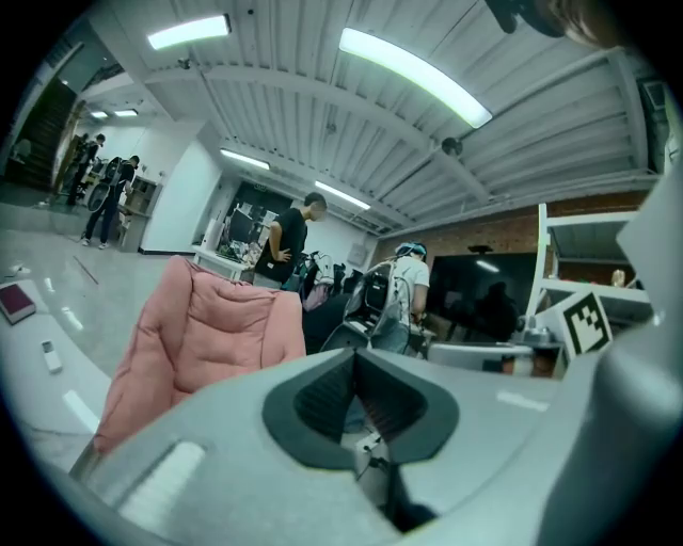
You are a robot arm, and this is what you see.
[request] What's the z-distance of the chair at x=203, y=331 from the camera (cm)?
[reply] That's 49.7 centimeters.
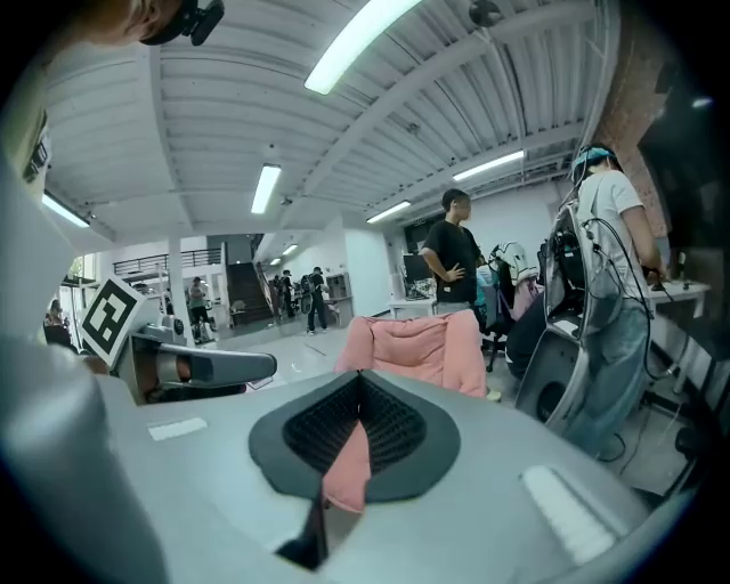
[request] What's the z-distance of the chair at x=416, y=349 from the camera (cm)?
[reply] That's 74.1 centimeters.
